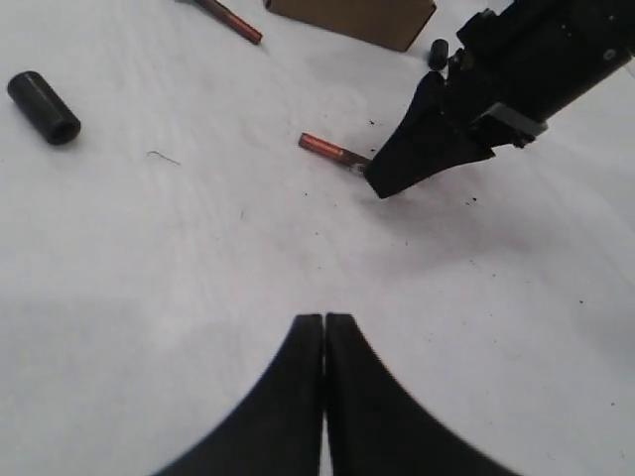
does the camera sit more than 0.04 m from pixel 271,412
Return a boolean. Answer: true
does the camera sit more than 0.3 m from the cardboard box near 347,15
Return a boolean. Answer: true
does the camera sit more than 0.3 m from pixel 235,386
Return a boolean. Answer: false
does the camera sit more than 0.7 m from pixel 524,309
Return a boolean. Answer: false
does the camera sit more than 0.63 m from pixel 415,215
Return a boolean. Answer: false
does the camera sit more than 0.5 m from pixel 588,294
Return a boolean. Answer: false
